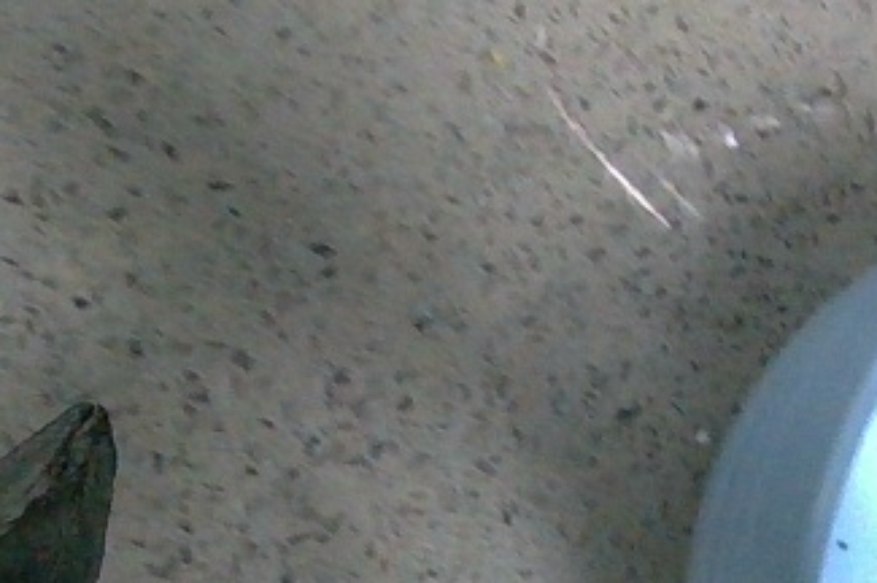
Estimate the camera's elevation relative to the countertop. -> 15.0 centimetres
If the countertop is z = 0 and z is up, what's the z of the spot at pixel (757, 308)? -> 0.0 centimetres
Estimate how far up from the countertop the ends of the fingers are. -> 5.9 centimetres
